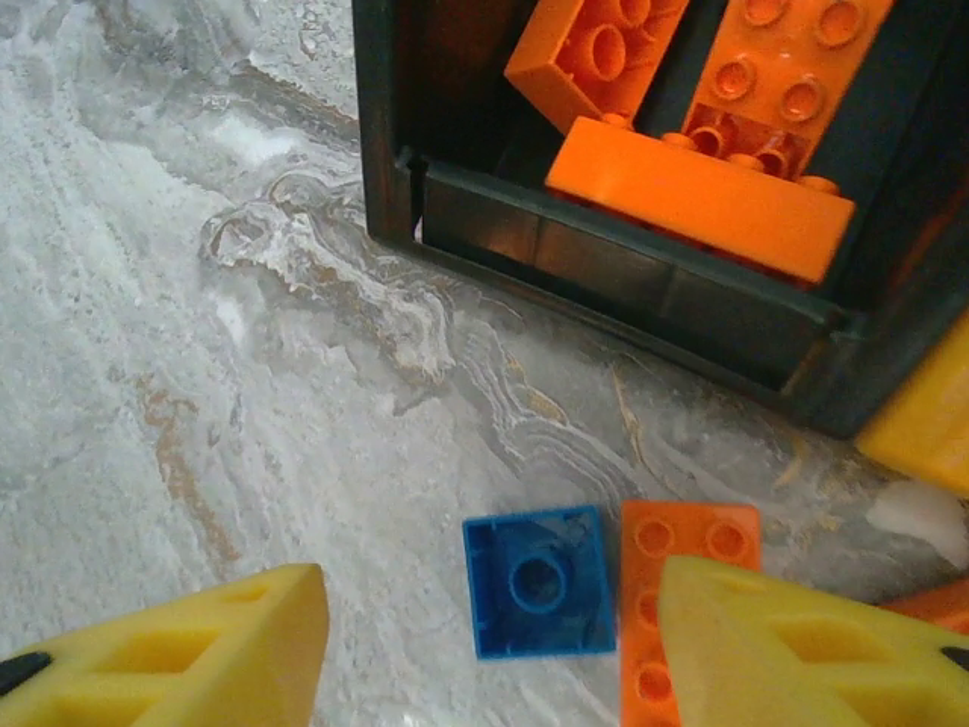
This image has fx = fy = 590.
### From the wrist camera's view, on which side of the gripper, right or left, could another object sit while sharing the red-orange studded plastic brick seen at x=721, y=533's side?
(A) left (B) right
(B)

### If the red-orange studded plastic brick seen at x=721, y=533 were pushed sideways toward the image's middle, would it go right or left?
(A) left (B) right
(A)

